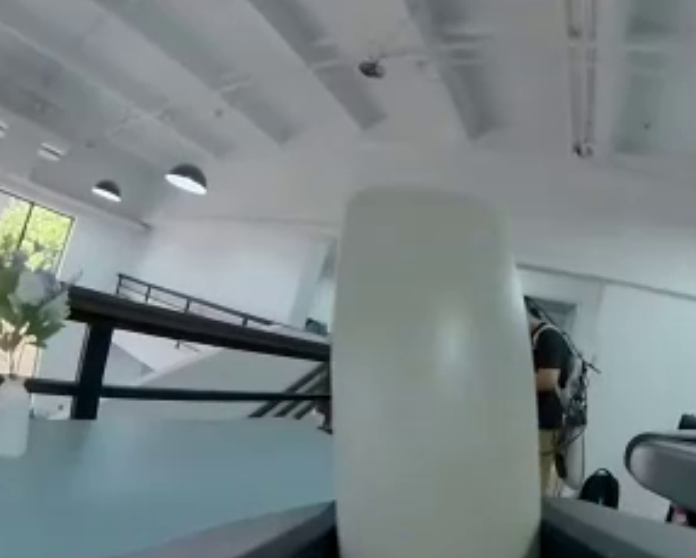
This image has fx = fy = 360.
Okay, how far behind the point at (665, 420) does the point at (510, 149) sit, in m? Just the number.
1.45
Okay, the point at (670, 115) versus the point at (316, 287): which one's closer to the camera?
point at (670, 115)
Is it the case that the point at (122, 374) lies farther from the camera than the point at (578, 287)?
yes
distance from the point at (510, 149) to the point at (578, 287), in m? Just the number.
1.65
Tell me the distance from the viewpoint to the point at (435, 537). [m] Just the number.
0.07
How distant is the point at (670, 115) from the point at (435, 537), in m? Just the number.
3.64
